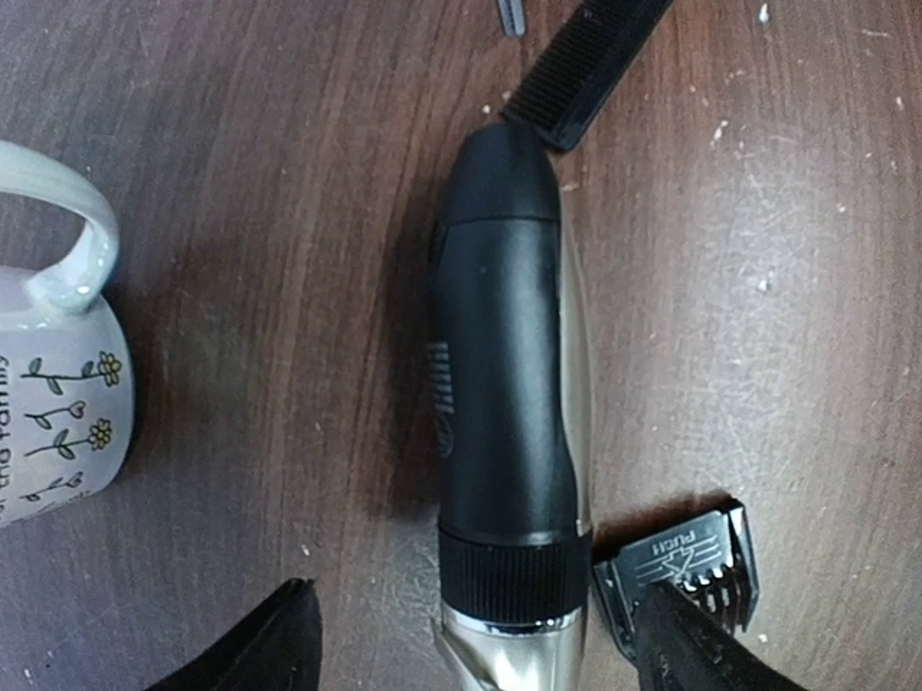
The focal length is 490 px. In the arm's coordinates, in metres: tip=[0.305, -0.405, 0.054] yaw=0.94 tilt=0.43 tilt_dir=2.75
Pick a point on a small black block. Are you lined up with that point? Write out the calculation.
Small black block: pixel (677, 565)
Spot straight below the gripper: (483, 594)
Gap right in the image ≈ 0.055 m
Gap up in the image ≈ -0.007 m (measured parallel to the ground, though from here the point appears above the landing spot)
Image right, in the arm's axes = (cos(yaw), sin(yaw)) = (cos(0.94), sin(0.94)) = (0.590, 0.808)
Image up, in the arm's axes = (-sin(yaw), cos(yaw)) = (-0.808, 0.590)
Move = gap right · image right + gap up · image up = 0.055 · (0.590, 0.808) + (-0.007) · (-0.808, 0.590) = (0.038, 0.040) m
Goal = tip + move = (0.305, -0.405) + (0.038, 0.040) = (0.343, -0.365) m
Length of the move = √(0.038² + 0.040²) = 0.055 m
Lined up (within 0.02 m)? 0.055 ≥ 0.02, so no
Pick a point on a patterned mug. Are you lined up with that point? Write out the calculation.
Patterned mug: pixel (51, 375)
Spot straight below the gripper: (483, 594)
Gap right in the image ≈ -0.124 m
Gap up in the image ≈ 0.048 m
Image right, in the arm's axes = (cos(yaw), sin(yaw)) = (cos(0.94), sin(0.94)) = (0.590, 0.808)
Image up, in the arm's axes = (-sin(yaw), cos(yaw)) = (-0.808, 0.590)
Move = gap right · image right + gap up · image up = -0.124 · (0.590, 0.808) + 0.048 · (-0.808, 0.590) = (-0.112, -0.072) m
Goal = tip + move = (0.305, -0.405) + (-0.112, -0.072) = (0.193, -0.477) m
Length of the move = √((-0.112)² + (-0.072)²) = 0.133 m
Lined up (within 0.02 m)? 0.133 ≥ 0.02, so no
